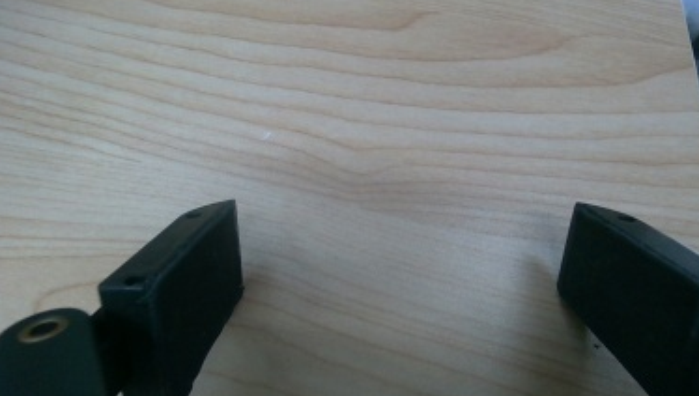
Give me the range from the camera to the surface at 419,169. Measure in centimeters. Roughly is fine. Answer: 12 centimeters
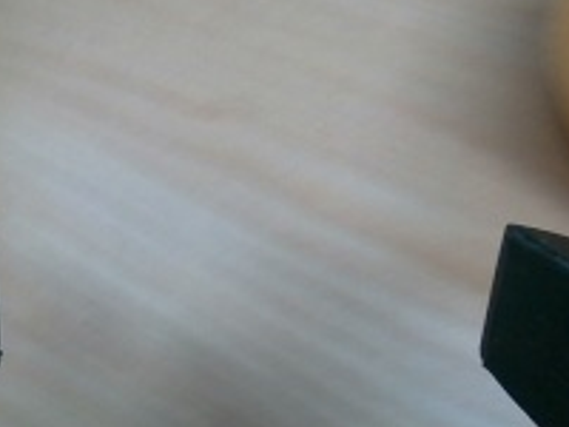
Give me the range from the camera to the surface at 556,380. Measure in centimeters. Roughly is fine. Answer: 8 centimeters
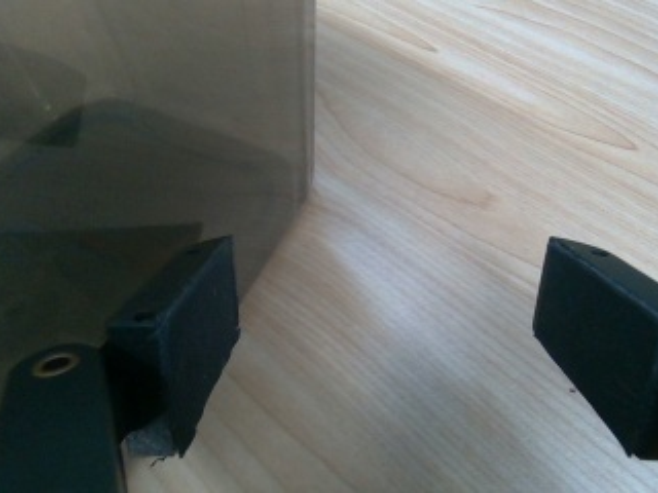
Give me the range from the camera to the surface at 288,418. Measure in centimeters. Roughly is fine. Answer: 12 centimeters
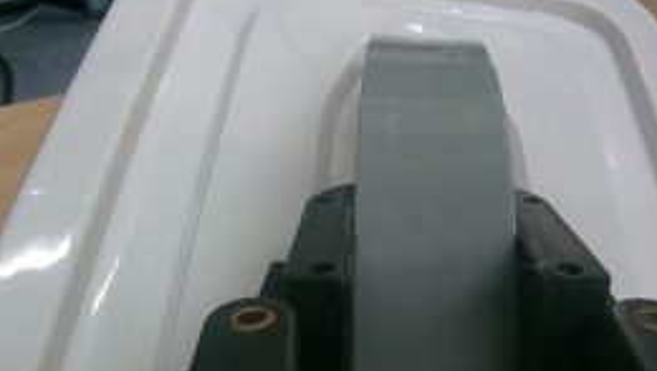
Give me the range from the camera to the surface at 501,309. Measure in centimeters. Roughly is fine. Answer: 8 centimeters
